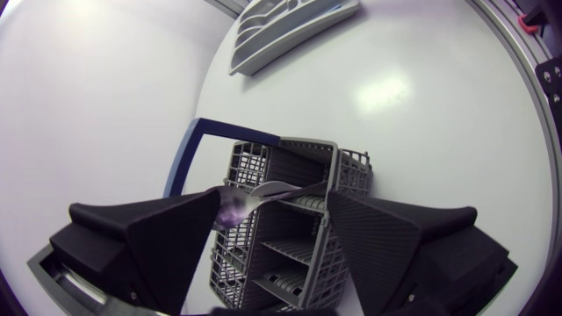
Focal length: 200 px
**State how much farther from the camera the spoon at (273, 186) is than the surface at (357, 222). Use a full sentence.**
The spoon at (273, 186) is farther from the camera than the surface at (357, 222) by 11.4 cm.

**Give a pixel on the basket, and its distance along the optical axis in centimetres.**
(352, 167), 17.2 cm

**The surface at (334, 68) closer than 70 cm to the lens? Return a boolean.**
True

**please estimate depth for the surface at (219, 153)
Use a full sentence.**
By my estimate, the surface at (219, 153) is 52.5 cm from the camera.

